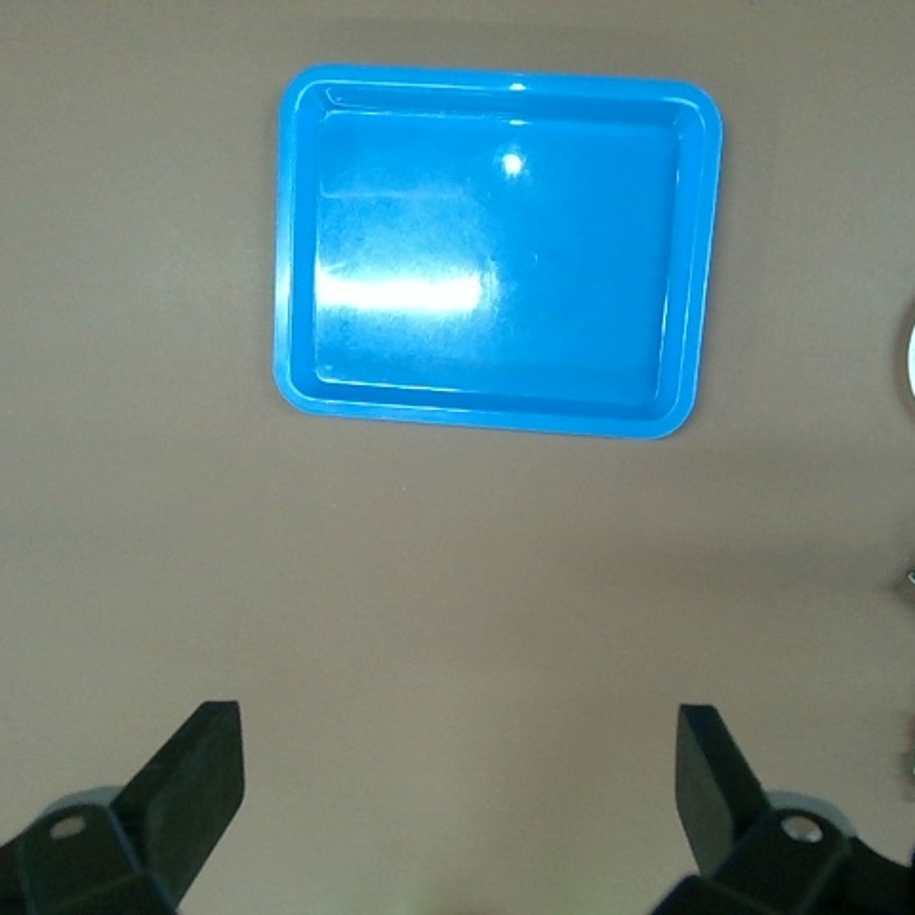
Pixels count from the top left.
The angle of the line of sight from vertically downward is 10°.
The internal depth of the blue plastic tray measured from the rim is 3.0 centimetres.
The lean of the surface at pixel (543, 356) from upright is 90°.
